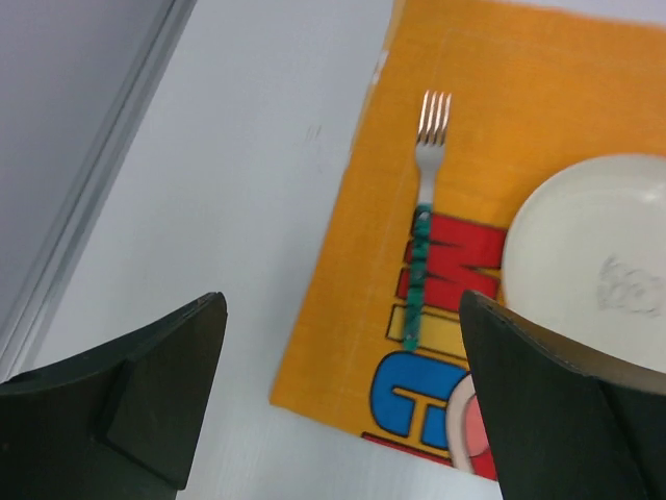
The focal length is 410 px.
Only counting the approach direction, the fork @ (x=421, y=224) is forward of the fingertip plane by 141 mm.
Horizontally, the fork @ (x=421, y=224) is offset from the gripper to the right.
